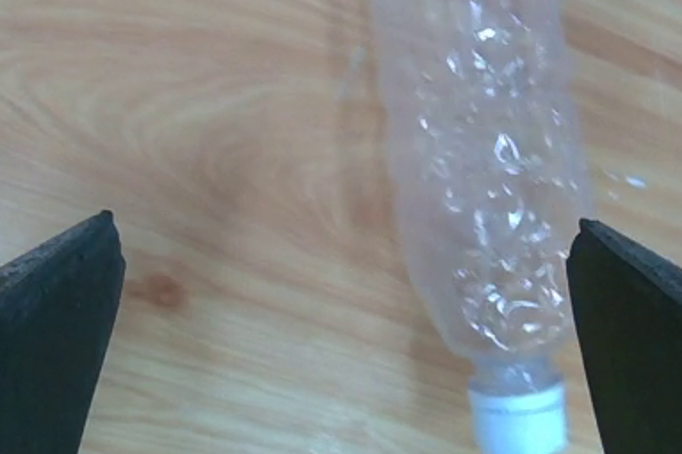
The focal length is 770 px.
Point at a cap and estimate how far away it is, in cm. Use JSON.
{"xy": [519, 421], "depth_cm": 24.1}
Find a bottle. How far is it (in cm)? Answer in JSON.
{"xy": [472, 52], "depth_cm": 26.5}
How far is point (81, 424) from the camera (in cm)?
12.8
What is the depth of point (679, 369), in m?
0.101
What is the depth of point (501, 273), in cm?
24.4
